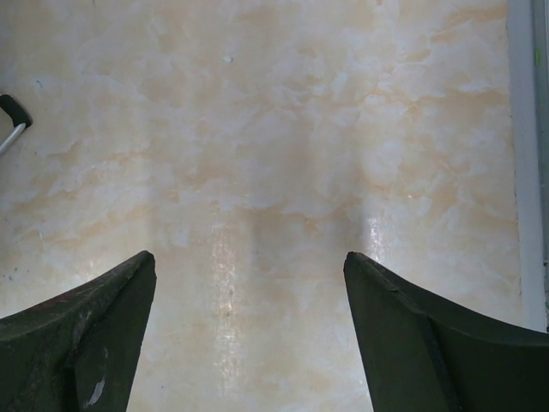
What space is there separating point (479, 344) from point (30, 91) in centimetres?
30.8

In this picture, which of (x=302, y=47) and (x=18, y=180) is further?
(x=18, y=180)

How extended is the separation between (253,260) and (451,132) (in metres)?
0.14

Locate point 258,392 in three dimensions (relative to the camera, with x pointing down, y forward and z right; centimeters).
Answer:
(12.0, 23.6, -1.0)

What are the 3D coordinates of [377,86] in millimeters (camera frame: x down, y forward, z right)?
(-74, 232, 63)

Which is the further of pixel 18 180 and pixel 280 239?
pixel 18 180

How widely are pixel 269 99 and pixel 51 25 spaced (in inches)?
6.68

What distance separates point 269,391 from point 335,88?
0.646ft

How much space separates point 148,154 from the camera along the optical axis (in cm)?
24.9

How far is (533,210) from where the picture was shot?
220mm

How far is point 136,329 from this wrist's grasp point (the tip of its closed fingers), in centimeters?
5.0

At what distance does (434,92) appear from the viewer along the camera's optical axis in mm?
228

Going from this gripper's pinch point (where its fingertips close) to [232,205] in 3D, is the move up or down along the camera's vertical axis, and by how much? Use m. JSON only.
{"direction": "up", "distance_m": 0.022}

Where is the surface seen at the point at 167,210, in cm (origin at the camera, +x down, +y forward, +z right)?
(0.3, 24.6, -7.2)

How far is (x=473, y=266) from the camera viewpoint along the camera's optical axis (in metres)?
0.22

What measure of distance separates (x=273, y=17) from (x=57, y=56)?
6.14 inches

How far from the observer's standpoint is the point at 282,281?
23.6 centimetres

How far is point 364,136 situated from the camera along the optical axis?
0.23m

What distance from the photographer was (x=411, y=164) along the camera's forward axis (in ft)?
0.75

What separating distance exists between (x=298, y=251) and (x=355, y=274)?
102 millimetres

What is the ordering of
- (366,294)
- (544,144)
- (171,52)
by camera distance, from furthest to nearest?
(171,52) > (544,144) > (366,294)

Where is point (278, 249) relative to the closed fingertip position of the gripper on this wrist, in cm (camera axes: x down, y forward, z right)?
(0.6, 8.8, 1.1)

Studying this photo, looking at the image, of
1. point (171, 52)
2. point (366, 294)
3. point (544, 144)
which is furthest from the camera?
point (171, 52)

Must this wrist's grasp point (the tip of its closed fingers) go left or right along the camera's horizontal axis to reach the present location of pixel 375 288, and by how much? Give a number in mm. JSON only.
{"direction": "right", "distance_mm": 39}

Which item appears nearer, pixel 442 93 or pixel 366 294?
pixel 366 294

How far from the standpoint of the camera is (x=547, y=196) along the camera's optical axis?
0.22m

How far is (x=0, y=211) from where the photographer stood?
262 mm
